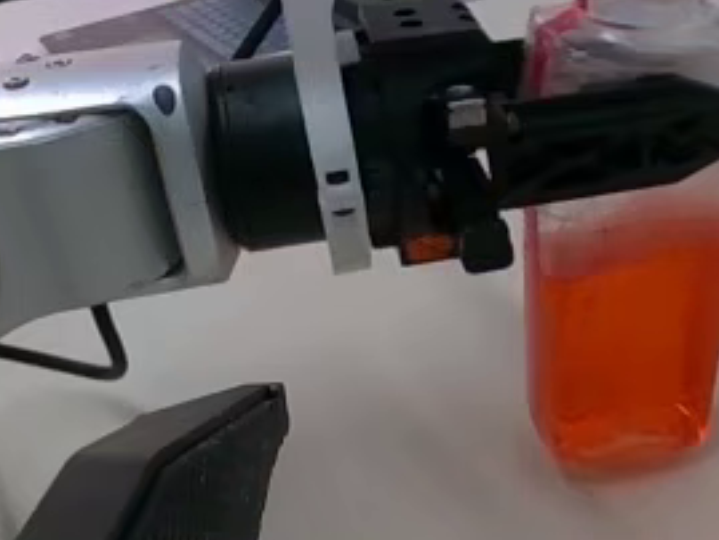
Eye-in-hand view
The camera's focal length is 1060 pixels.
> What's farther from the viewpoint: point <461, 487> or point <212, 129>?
When point <461, 487> and point <212, 129> are compared by camera distance, the farther is point <461, 487>.
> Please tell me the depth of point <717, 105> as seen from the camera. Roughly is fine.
Point <717, 105> has a depth from the camera of 0.26 metres.
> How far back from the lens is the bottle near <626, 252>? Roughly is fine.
From the look of it, the bottle near <626, 252> is 0.28 metres from the camera.
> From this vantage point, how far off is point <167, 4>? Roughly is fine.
The distance from the camera to point <167, 4> comes out to 1.17 metres.
